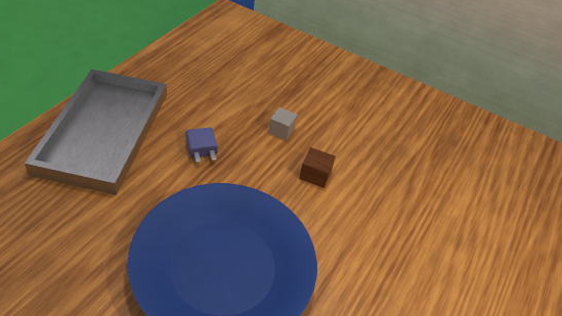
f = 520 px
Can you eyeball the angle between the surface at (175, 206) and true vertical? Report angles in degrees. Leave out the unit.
62

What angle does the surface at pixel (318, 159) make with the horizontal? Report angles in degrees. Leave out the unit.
0

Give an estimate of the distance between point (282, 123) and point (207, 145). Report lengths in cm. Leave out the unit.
11.4

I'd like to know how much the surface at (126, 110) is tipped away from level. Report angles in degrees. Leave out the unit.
0

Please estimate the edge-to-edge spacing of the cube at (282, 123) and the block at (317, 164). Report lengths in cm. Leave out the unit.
4.8

